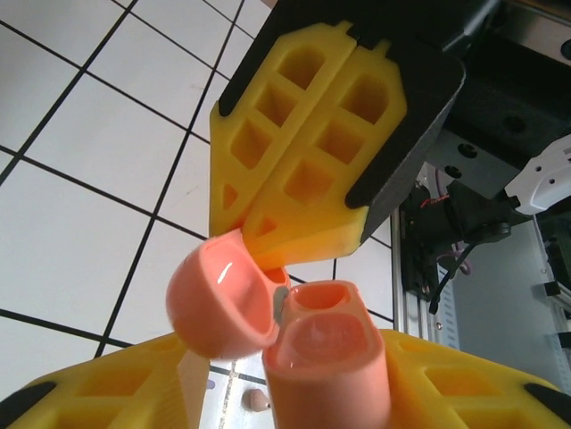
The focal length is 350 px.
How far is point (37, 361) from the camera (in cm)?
21.0
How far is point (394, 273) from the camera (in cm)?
45.8
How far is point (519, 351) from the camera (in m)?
0.59
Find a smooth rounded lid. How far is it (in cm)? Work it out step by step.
Position in the image: (223, 299)
Edge pixels: (188, 256), (259, 349)
Size in the image = √((259 − 188)² + (349 − 256)²) = 117 px
Real size ≈ 2.0 cm
Distance from the camera = focal length × real size / size in the image = 350 × 2.0 / 117 = 6.0 cm
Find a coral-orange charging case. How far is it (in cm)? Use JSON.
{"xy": [326, 352], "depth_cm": 6.3}
